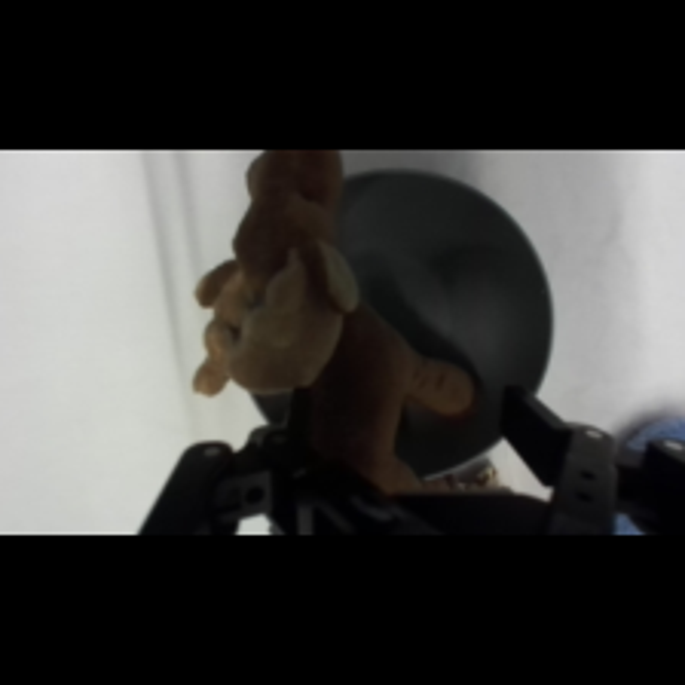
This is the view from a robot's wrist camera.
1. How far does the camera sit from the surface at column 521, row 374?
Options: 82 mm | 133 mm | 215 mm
215 mm
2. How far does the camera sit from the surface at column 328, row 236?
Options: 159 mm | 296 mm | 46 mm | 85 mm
159 mm
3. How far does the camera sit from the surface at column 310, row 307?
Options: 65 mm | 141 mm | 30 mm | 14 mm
141 mm
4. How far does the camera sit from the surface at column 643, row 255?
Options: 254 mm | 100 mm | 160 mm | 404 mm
254 mm
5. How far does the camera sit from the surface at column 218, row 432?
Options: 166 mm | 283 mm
283 mm
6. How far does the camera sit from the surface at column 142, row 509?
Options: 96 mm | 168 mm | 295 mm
295 mm
